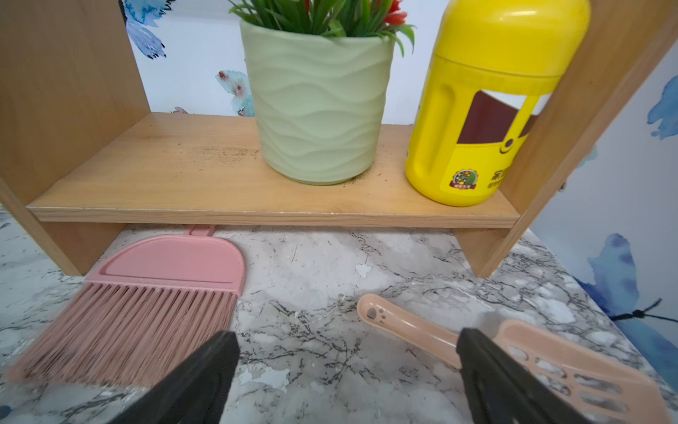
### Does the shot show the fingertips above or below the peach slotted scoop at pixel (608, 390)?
Above

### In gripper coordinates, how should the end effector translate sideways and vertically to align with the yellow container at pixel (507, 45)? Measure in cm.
Right 8.2 cm; up 10.4 cm

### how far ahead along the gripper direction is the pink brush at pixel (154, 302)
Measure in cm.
6.8 cm

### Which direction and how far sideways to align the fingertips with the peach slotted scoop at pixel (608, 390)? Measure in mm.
Right 181 mm

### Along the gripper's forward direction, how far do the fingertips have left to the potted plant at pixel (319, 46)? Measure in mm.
88 mm

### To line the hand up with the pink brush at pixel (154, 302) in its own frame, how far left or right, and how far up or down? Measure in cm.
Left 14.3 cm; down 5.1 cm

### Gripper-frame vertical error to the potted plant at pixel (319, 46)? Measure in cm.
Up 10.5 cm

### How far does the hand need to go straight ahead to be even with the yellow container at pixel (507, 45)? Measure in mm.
79 mm

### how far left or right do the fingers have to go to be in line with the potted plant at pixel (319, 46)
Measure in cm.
Left 1.3 cm

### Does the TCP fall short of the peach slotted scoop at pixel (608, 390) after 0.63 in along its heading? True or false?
True

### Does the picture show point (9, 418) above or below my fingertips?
Below

